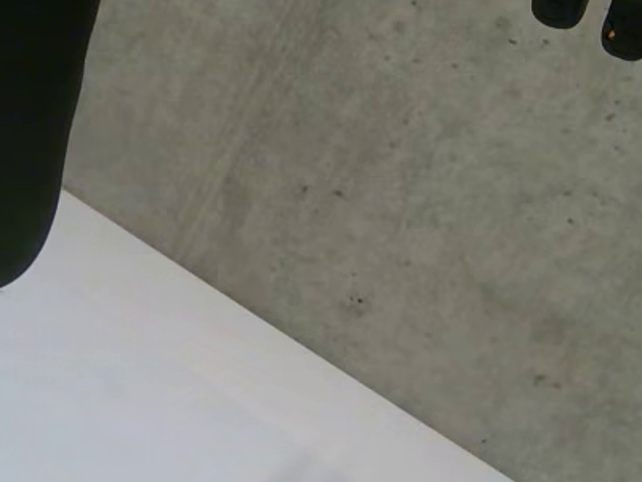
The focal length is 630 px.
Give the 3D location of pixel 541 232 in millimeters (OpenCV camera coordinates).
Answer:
(221, -8, 618)

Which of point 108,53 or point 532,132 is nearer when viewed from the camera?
point 532,132

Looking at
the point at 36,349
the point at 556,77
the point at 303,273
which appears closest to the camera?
the point at 36,349

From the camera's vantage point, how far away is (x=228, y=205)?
2.381 ft

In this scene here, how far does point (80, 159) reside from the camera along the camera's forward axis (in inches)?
30.78

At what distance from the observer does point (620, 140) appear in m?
0.583

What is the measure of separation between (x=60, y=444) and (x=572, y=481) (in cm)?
49.0

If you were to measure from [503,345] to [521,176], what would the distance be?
0.173 m

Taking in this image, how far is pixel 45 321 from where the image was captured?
20.35 inches

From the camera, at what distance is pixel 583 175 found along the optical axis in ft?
1.963

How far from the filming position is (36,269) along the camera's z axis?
58.3cm

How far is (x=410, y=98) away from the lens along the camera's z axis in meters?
0.644

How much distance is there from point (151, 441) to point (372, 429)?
0.235 m

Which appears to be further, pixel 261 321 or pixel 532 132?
pixel 261 321

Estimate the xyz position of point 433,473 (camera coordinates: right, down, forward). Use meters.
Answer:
(0.104, 0.215, 0.592)

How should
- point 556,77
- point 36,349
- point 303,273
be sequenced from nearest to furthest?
point 36,349
point 556,77
point 303,273

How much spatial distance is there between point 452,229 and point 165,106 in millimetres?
358

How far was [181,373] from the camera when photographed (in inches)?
21.32

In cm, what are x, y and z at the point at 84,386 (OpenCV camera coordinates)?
(-16.7, 10.3, 46.7)

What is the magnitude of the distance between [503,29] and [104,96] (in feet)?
1.533

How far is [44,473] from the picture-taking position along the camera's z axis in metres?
0.381

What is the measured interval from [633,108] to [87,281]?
0.543 metres

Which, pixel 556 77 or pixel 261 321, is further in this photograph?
pixel 261 321
